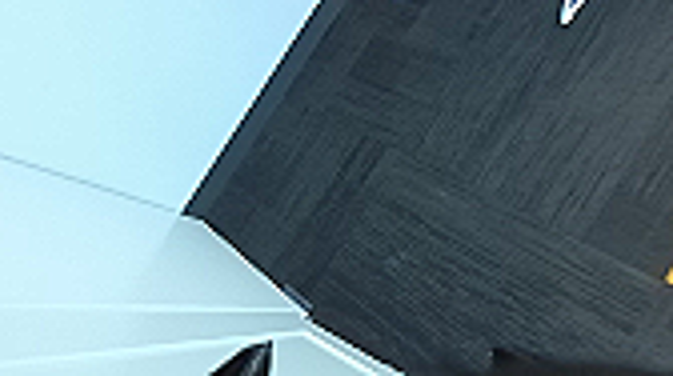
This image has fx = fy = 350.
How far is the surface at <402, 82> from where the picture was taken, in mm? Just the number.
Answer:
1100
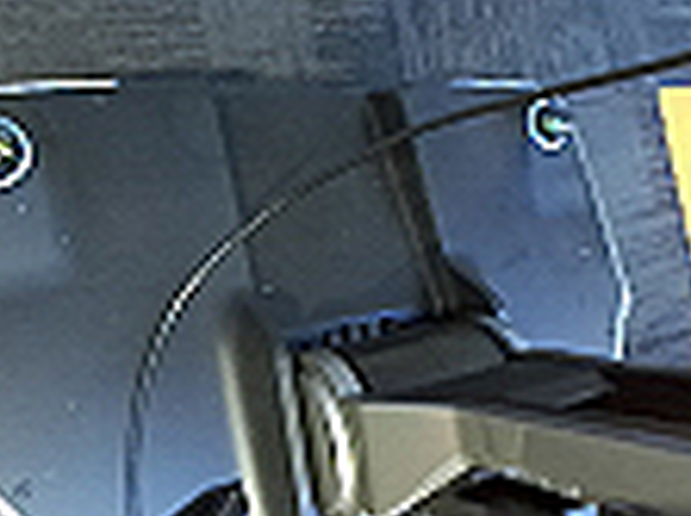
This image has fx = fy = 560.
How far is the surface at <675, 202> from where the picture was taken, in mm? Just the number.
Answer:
1154
